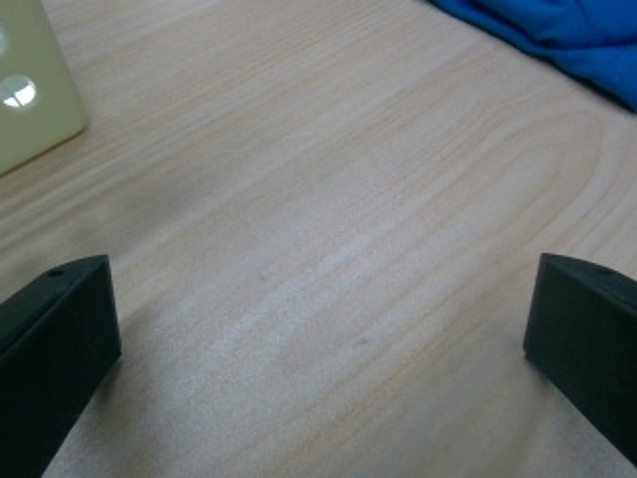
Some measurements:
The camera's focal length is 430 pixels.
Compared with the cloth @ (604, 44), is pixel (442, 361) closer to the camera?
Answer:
Yes
